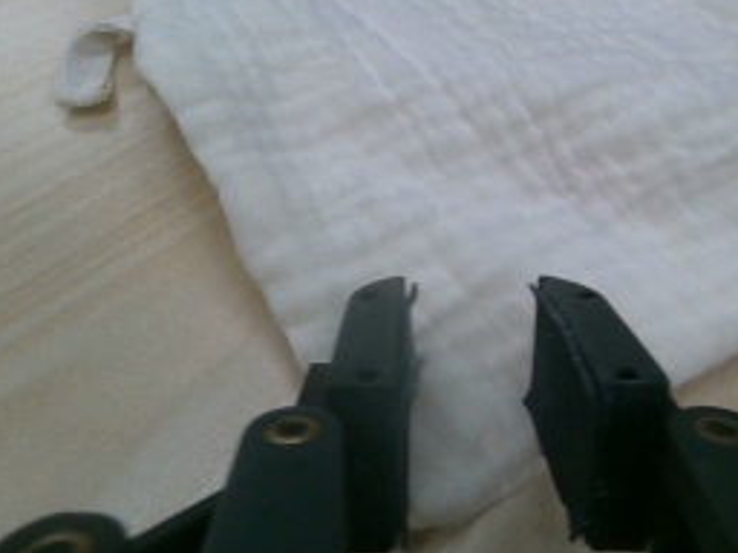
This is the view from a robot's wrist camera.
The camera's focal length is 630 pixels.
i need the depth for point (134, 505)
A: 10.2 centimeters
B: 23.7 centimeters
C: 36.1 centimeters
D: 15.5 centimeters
A: 10.2 centimeters
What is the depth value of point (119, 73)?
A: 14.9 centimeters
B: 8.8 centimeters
A: 14.9 centimeters
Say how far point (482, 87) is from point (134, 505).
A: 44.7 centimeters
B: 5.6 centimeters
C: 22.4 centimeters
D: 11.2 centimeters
D: 11.2 centimeters
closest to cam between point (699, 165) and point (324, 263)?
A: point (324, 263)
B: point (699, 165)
A: point (324, 263)
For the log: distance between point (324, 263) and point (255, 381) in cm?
2.7 centimeters
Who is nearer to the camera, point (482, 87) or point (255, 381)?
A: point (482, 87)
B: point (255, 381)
B: point (255, 381)
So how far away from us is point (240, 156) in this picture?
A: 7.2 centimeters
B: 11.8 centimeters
B: 11.8 centimeters
